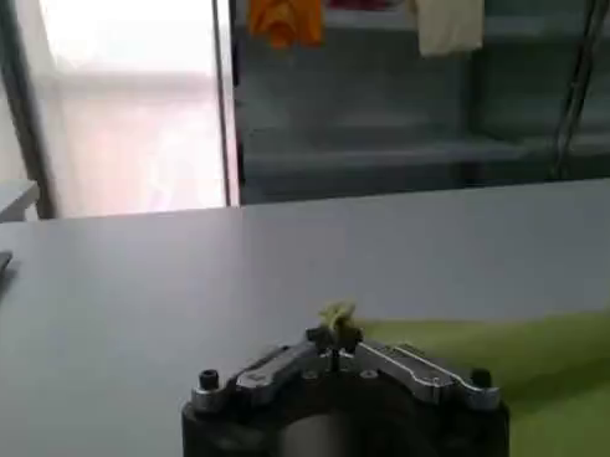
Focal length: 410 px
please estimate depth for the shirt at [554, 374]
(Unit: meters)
Its depth is about 0.249 m.
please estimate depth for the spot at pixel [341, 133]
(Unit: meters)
Its depth is about 1.419 m.
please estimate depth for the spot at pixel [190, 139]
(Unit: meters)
Its depth is about 1.602 m.
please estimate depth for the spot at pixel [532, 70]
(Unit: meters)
Its depth is about 1.549 m.
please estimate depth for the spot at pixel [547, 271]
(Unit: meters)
Its depth is about 0.403 m.
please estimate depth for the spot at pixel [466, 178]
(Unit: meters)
Its depth is about 1.673 m.
